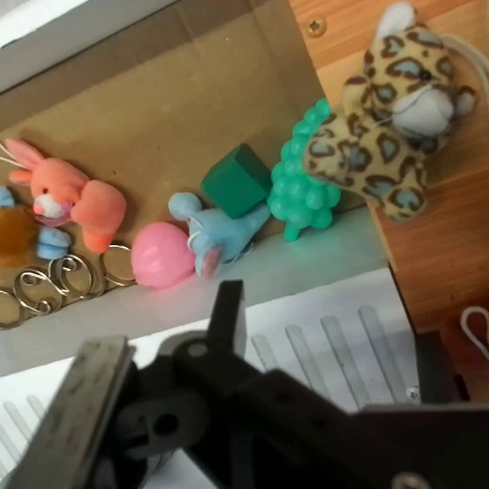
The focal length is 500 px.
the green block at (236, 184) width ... 3.7 cm.
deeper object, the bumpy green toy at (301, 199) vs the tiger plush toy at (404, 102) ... The bumpy green toy.
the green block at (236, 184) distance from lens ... 28.8 cm.
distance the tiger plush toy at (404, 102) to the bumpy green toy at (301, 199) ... 12.1 cm.
